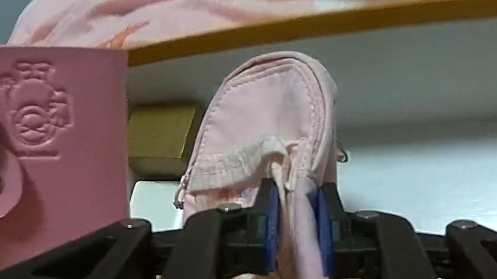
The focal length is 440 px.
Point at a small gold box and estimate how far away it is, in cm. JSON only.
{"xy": [161, 133], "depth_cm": 29.0}
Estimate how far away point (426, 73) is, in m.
0.243
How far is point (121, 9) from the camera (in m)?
0.420
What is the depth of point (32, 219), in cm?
14.8
